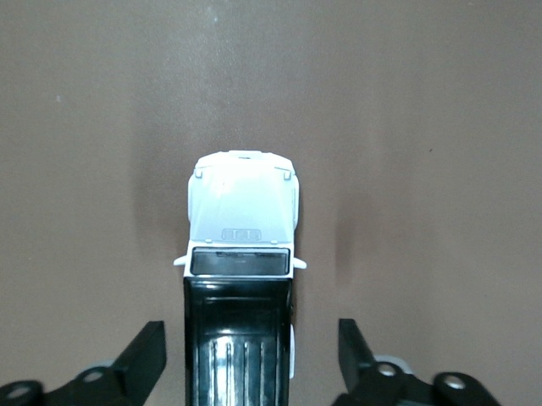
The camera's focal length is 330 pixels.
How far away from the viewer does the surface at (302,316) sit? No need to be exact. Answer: Roughly 19 centimeters.
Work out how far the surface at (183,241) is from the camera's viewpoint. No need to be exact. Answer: 18 centimeters from the camera.
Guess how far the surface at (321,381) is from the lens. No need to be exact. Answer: Roughly 19 centimeters.
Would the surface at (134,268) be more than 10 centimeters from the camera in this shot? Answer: Yes
